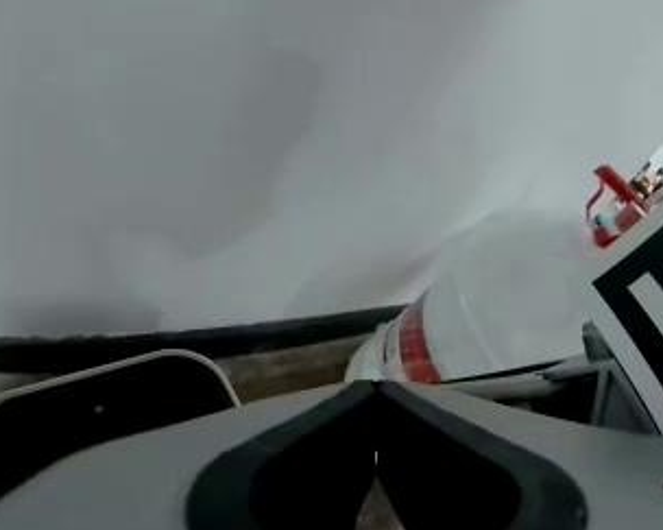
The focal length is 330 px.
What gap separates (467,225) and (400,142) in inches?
9.28

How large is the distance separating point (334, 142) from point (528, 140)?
0.848 feet

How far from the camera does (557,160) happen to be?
400 mm

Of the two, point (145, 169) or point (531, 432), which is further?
point (145, 169)

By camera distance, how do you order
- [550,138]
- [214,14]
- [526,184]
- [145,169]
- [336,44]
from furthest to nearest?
[526,184], [550,138], [145,169], [336,44], [214,14]

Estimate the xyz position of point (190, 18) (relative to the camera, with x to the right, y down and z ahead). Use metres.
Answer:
(-0.084, -0.137, 0.151)

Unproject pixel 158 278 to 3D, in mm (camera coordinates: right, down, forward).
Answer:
(-183, 16, 334)

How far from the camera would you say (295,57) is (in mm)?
191

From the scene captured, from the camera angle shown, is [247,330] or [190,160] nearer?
[190,160]

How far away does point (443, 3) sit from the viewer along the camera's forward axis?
7.11 inches

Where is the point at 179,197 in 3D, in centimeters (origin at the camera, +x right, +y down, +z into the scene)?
(-12.5, -5.3, 25.7)

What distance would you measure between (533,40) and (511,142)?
0.13 meters

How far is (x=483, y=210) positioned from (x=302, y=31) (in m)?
0.37

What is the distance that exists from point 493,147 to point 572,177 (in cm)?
26.2

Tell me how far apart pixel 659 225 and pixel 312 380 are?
0.58 metres

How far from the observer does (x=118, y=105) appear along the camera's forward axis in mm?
178

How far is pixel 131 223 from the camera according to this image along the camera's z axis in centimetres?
26.2

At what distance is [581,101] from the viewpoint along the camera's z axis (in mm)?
308

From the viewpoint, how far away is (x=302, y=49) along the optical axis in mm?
188

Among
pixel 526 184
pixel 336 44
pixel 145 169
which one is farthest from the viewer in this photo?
pixel 526 184

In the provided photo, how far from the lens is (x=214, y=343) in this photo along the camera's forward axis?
0.49 meters

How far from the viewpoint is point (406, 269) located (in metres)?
0.52

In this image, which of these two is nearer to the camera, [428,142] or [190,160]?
[190,160]
